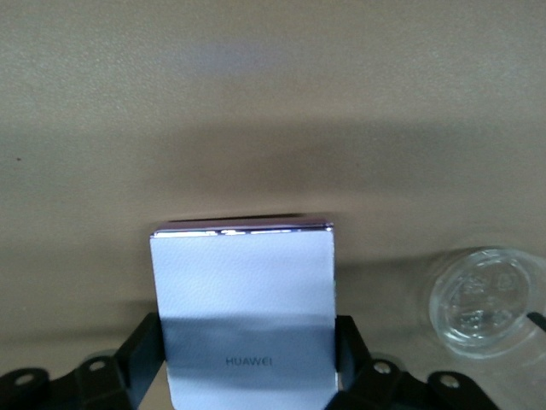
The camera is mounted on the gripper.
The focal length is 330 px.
Please report the distance between the lens and point (x=264, y=387). I need it in cm. Answer: Approximately 14.3 centimeters.
What's the camera depth reading for point (x=488, y=358)? I need it in cm. Answer: Approximately 17.9 centimeters.
How far from the camera would you say point (x=326, y=346) is? I need it in cm. Answer: Approximately 14.0 centimeters.
Please verify whether the lens is less than 8 centimeters from point (x=292, y=262). Write 1 for yes and 0 for no. Answer: 0
How far away does point (x=152, y=213) sit from the point where this was shot? I need it in cm. Answer: Approximately 14.4 centimeters.
I'd like the distance from the camera to point (x=288, y=220). I need it in cm. Answer: Approximately 14.3 centimeters.
Quick one: depth of point (x=287, y=116)? I need it in cm. Answer: Approximately 13.8 centimeters.
need distance point (x=287, y=116) to point (x=326, y=346)
I need it in cm. Answer: Approximately 9.9 centimeters.
